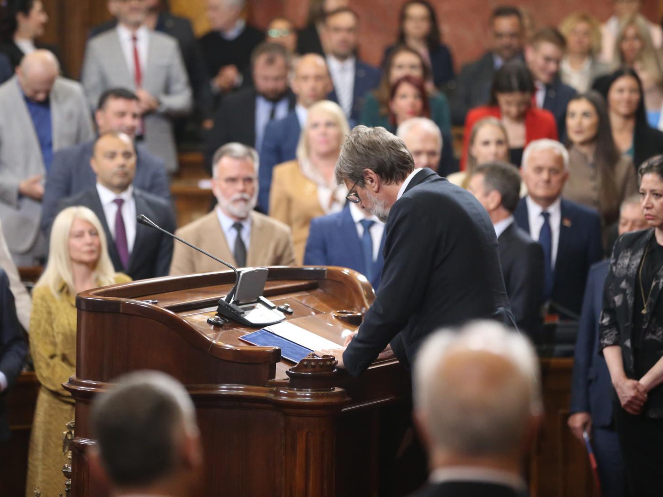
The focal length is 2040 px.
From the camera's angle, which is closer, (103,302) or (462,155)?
(103,302)

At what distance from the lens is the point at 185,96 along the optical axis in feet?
45.2

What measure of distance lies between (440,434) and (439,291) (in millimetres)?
2941

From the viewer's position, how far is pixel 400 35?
1473cm

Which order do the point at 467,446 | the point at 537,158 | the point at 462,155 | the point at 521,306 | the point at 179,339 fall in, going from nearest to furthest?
1. the point at 467,446
2. the point at 179,339
3. the point at 521,306
4. the point at 537,158
5. the point at 462,155

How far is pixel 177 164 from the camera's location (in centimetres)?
1475

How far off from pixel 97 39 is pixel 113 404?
10745 millimetres

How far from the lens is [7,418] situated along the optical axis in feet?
27.4

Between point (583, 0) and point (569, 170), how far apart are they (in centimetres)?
738

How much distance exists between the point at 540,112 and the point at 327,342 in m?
6.05

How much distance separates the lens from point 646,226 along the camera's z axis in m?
9.33

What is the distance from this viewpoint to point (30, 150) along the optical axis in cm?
1190

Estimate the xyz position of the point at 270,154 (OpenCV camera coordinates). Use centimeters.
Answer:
(-36, -56, 1212)

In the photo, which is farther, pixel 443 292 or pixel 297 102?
pixel 297 102

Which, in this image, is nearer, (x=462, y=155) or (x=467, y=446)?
(x=467, y=446)

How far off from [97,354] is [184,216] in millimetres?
8580

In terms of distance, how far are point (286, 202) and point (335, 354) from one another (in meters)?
4.99

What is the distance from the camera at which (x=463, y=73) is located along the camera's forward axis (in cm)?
1480

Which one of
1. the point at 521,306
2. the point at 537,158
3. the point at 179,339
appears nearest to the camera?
the point at 179,339

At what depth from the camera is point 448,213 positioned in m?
5.90

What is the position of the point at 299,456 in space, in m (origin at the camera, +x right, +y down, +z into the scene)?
(-0.09, 0.57, 5.54)

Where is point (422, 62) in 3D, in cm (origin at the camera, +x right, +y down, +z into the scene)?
(57, -116, 1273)

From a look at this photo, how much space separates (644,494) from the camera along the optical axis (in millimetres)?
7303
